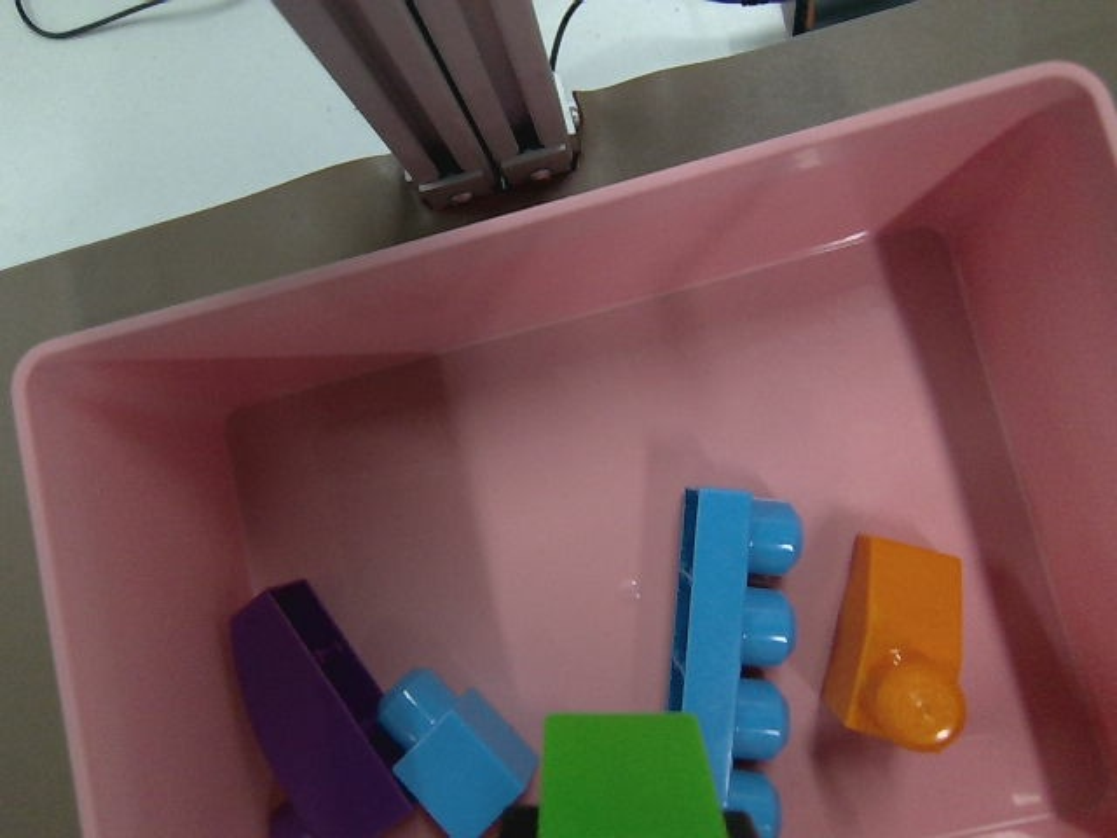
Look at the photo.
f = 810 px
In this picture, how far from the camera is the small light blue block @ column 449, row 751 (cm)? ~28.2 centimetres
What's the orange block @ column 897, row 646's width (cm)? ~4.2 centimetres
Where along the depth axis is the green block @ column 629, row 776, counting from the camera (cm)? ~13.5 centimetres
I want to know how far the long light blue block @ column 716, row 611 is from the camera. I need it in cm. ~27.6 centimetres
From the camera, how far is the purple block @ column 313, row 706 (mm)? ~290 millimetres
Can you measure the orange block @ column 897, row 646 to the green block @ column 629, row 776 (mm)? ~162 millimetres
